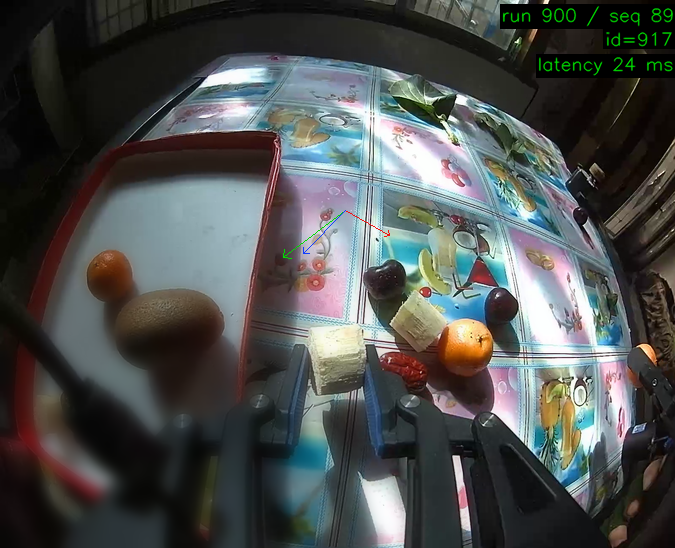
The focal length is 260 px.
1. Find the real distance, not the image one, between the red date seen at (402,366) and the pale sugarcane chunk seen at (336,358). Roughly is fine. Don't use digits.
five centimetres
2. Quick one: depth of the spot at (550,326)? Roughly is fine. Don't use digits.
eighteen centimetres
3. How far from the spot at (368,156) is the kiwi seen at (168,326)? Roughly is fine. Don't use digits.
twenty-three centimetres
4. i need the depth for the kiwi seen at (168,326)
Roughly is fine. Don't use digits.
ten centimetres
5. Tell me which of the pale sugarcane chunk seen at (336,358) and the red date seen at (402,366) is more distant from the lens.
the red date
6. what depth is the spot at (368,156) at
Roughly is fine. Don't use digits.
twenty-four centimetres
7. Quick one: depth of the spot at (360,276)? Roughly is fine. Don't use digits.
seventeen centimetres
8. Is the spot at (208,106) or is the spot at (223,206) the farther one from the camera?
the spot at (208,106)
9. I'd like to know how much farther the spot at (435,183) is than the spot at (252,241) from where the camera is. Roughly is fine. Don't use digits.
six centimetres
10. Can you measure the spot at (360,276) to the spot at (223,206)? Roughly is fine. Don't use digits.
twelve centimetres
